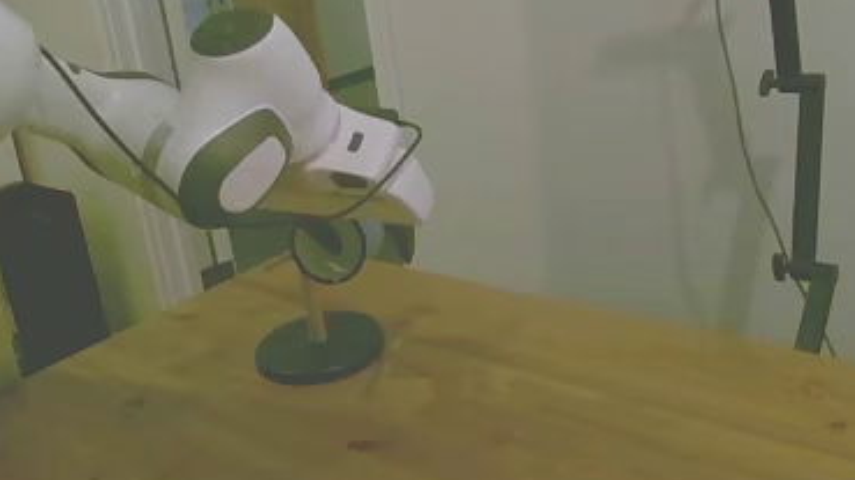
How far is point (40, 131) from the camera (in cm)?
70.8
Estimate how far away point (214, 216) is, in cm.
71.5
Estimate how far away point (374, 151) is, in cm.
80.5
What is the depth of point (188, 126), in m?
0.703
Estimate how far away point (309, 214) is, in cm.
93.2
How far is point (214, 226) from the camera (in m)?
0.727
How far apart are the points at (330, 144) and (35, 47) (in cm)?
28.5
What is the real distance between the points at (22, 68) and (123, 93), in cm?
20.6
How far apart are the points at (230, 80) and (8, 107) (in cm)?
18.8
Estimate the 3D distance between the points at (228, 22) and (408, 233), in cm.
30.9
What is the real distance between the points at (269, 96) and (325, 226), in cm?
26.4
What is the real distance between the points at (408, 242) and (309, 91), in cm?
24.1
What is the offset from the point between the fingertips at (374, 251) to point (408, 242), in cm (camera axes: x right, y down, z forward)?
3.9, -1.5, -4.3
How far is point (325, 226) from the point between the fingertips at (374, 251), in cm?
6.1
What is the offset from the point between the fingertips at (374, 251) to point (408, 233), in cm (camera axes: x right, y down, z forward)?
3.9, -2.5, -4.9
